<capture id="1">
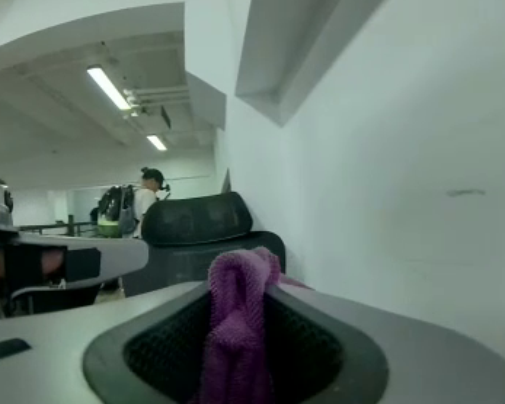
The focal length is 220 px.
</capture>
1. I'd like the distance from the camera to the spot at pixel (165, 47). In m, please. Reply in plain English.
Depth: 2.471 metres.
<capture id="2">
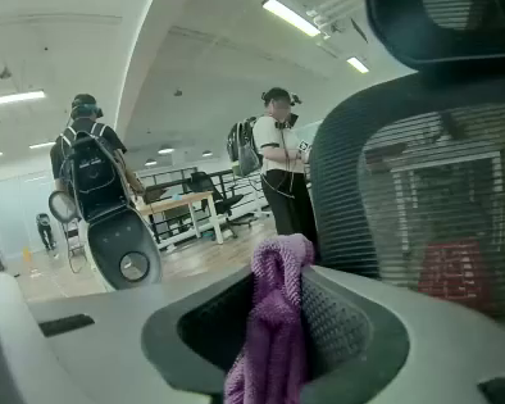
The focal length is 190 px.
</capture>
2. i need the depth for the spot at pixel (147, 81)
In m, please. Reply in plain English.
The spot at pixel (147, 81) sits about 3.636 metres away.
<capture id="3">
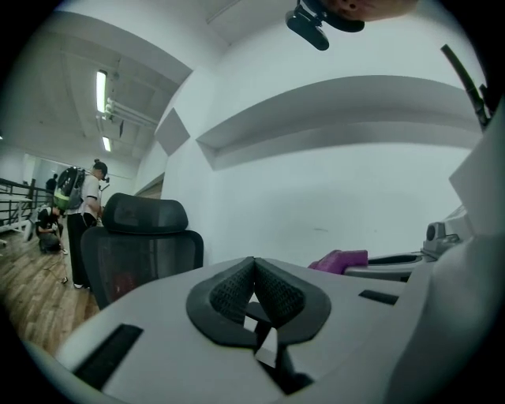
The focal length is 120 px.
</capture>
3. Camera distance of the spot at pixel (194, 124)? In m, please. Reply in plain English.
That's 0.657 metres.
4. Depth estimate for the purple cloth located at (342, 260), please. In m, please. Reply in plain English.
I'd estimate 0.124 metres.
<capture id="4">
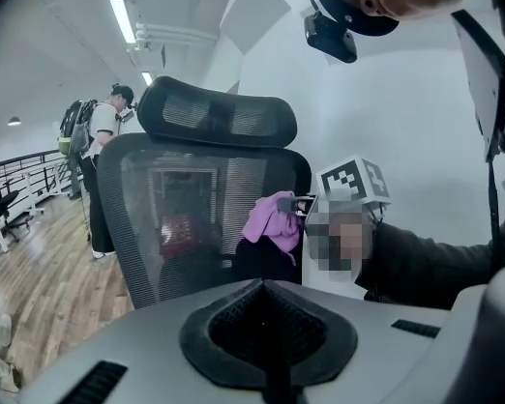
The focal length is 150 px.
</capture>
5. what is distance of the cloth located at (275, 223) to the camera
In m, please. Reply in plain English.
Close to 0.307 metres.
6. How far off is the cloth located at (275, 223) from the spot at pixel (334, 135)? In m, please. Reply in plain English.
Roughly 0.381 metres in a straight line.
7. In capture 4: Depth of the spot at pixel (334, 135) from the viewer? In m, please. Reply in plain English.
I'd say 0.435 metres.
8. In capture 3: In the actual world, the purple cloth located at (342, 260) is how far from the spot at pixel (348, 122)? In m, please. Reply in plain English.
Around 0.534 metres.
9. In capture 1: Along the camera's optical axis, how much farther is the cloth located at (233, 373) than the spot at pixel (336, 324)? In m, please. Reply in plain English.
I'd say 0.025 metres.
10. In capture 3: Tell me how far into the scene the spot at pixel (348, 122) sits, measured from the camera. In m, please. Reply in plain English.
I'd say 0.354 metres.
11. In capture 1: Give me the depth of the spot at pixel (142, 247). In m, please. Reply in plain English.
That's 0.194 metres.
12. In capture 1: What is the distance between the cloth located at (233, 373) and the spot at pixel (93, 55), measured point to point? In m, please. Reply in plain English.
Around 3.835 metres.
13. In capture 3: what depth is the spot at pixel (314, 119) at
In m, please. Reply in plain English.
0.438 metres.
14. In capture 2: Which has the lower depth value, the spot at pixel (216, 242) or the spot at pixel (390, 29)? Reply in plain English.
The closer one is the spot at pixel (390, 29).
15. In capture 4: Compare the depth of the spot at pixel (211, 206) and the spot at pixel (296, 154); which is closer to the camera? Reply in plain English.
I'd say the spot at pixel (211, 206).
